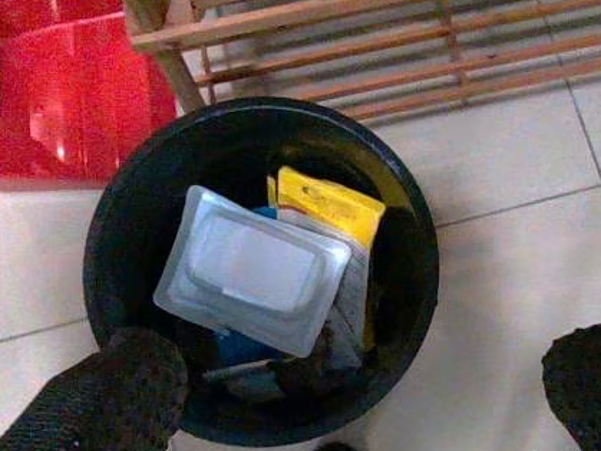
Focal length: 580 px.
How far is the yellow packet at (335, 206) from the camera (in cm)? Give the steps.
Physical span: about 10.5 cm
Endpoints: (277, 179), (378, 227)
Span in pixels = sqrt((378 - 277)^2 + (227 - 179)^2) = 112 px
Depth = focal length * physical span / span in pixels = 580 * 10.5 / 112 = 54.4 cm
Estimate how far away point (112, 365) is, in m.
0.082
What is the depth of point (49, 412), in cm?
6.9
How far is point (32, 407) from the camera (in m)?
0.072
